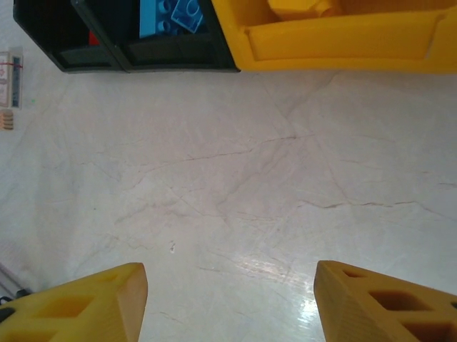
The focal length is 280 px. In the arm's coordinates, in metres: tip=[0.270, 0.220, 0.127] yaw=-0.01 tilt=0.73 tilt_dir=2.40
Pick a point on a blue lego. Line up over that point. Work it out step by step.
Blue lego: at (188, 16)
Where the gripper would land: (324, 223)
Error right in the image: about -0.093 m
Error up in the image: about 0.159 m
Image right, in the arm's axes = (cos(yaw), sin(yaw)) = (cos(-0.01), sin(-0.01)) = (1.000, -0.010)
Image up, in the arm's axes = (-sin(yaw), cos(yaw)) = (0.010, 1.000)
Move = error right * image right + error up * image up = -0.093 * (1.000, -0.010) + 0.159 * (0.010, 1.000) = (-0.091, 0.160) m
New position = tip + move = (0.270, 0.220) + (-0.091, 0.160) = (0.179, 0.380) m
Distance to move = sqrt((-0.091)^2 + 0.160^2) = 0.184 m
Lined up before the move (within 0.02 m)? 0.184 >= 0.02, so no
